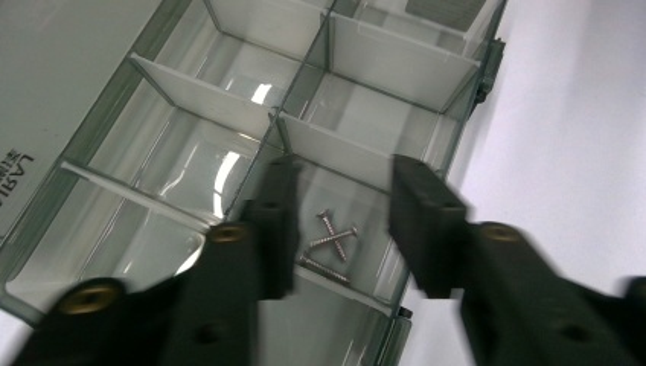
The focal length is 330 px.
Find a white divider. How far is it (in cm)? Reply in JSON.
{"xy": [389, 61], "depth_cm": 14.4}
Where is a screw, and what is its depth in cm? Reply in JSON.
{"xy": [323, 215], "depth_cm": 15.2}
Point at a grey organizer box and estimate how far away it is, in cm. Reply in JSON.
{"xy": [337, 81], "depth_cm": 17.0}
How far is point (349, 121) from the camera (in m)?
0.164
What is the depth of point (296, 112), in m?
0.147
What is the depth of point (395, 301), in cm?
10.5
